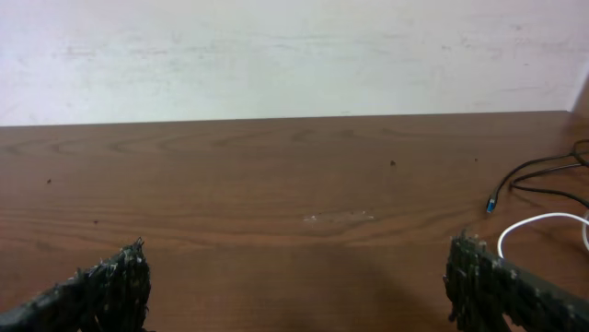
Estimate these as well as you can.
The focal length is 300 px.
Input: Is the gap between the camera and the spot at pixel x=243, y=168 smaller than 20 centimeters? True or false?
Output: false
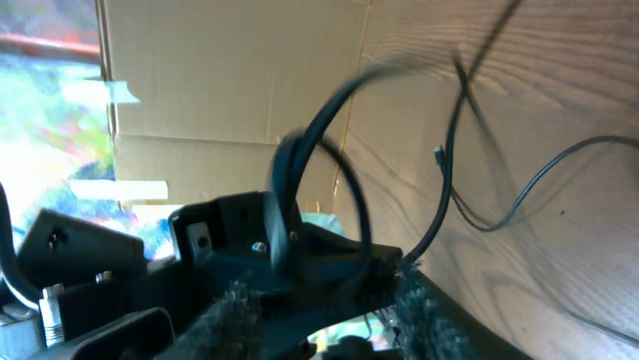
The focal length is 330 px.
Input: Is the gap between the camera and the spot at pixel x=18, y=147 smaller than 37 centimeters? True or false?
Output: false
